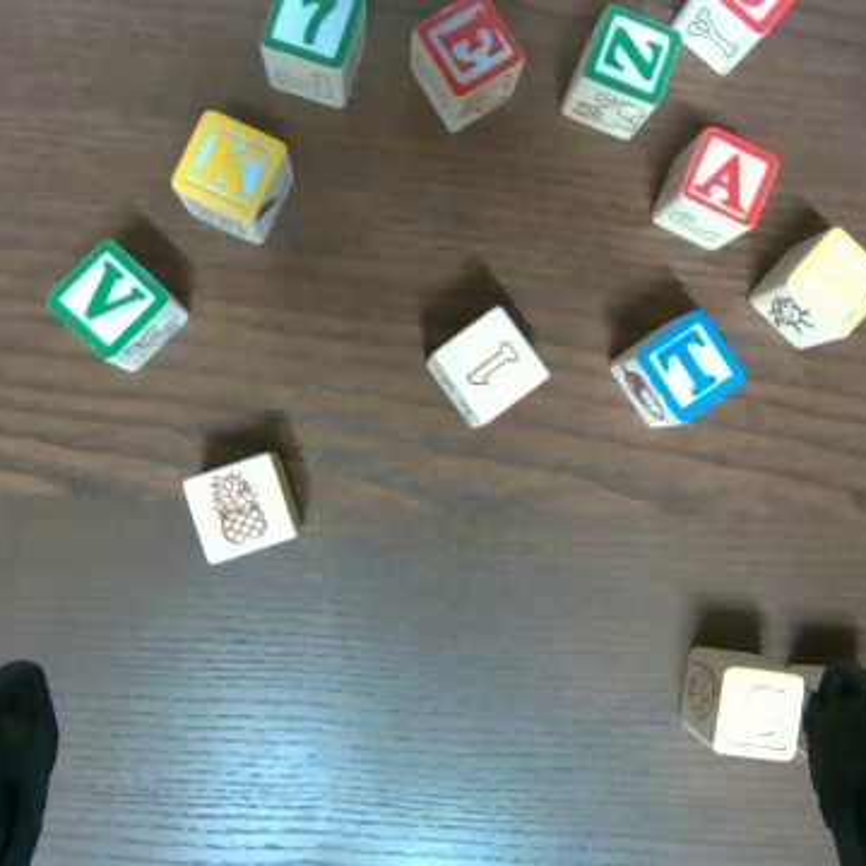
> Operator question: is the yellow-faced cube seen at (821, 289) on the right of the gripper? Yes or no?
Yes
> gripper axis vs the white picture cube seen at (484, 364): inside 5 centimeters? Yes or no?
Yes
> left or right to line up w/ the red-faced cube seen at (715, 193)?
right
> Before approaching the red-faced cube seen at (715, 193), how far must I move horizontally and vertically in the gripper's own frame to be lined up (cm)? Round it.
It's 10 centimeters right and 3 centimeters up.
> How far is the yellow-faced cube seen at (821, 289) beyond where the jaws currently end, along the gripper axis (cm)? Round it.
20 centimeters forward.
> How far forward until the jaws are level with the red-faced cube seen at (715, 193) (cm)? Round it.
Estimated 22 centimeters.
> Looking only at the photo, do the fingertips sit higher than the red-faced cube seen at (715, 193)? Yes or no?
No.
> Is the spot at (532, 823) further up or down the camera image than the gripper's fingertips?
In the camera image, the spot at (532, 823) appears further down.
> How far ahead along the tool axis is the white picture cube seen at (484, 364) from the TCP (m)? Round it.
Looks like 0.18 meters.
